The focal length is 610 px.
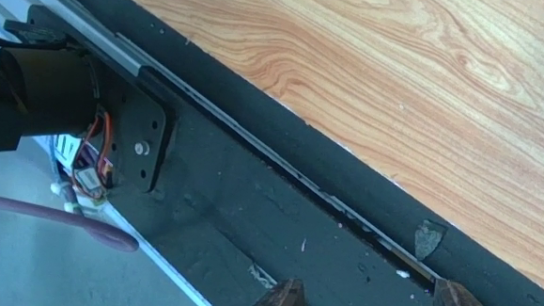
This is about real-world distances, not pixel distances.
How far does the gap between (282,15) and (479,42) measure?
0.425 ft

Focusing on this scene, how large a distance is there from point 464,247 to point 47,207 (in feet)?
1.23

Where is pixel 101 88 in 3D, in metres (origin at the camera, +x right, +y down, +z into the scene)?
(-0.124, -0.046, 0.488)

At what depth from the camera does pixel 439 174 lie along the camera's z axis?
0.30 meters

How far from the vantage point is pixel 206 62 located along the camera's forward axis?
17.10 inches

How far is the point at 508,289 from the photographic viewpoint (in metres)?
0.28

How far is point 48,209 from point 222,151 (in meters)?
0.20

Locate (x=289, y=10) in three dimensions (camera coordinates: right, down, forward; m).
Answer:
(0.012, -0.081, 0.366)

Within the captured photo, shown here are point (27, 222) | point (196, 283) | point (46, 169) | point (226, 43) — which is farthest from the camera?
point (27, 222)

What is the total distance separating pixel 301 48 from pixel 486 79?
119 millimetres

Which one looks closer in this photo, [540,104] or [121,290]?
[540,104]

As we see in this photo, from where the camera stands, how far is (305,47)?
359 millimetres

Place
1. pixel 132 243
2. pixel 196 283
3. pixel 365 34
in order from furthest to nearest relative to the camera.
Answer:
pixel 132 243 > pixel 196 283 > pixel 365 34

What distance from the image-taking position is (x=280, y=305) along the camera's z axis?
0.394ft

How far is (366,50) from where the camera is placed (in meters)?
0.33

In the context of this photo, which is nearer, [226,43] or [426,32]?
[426,32]

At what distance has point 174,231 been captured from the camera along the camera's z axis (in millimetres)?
457

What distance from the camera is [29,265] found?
63.4cm

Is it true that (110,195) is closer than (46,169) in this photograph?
Yes

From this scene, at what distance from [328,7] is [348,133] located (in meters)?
0.07

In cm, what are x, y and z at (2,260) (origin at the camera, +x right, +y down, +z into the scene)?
(-28.0, 11.5, 67.9)

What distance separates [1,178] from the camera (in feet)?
2.13

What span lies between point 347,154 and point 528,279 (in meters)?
0.13
